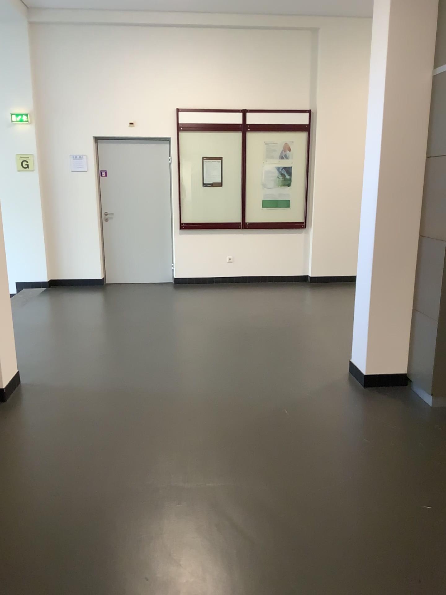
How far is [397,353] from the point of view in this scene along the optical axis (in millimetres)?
3541

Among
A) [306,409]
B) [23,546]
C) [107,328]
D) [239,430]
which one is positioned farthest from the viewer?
[107,328]

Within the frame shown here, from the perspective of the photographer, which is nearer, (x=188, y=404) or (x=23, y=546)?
(x=23, y=546)

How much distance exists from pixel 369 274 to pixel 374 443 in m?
1.16

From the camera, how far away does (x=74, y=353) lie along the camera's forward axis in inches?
165

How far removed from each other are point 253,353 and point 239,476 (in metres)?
1.80

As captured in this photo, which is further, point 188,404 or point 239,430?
point 188,404

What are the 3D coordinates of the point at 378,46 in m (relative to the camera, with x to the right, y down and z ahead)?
(0.96, -1.55, 3.09)

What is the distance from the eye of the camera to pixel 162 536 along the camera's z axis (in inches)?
80.7

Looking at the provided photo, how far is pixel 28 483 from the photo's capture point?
2.42 metres

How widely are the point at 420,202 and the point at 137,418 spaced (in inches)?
91.1

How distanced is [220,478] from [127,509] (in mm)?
478

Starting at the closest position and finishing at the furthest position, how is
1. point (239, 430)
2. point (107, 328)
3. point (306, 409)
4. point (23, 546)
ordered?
point (23, 546) < point (239, 430) < point (306, 409) < point (107, 328)

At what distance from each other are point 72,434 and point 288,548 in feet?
4.77

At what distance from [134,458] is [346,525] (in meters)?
1.13

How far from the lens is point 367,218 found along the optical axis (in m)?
3.32

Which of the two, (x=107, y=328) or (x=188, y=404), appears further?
(x=107, y=328)

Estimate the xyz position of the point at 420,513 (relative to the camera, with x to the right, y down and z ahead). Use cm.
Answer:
(88, 97, 221)

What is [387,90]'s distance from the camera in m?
3.12

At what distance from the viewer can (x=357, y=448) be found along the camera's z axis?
8.98 ft

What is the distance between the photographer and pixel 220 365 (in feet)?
13.0

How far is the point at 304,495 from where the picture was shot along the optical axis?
2.33 meters

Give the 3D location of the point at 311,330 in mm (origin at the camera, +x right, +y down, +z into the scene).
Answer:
(855, 335, 4844)
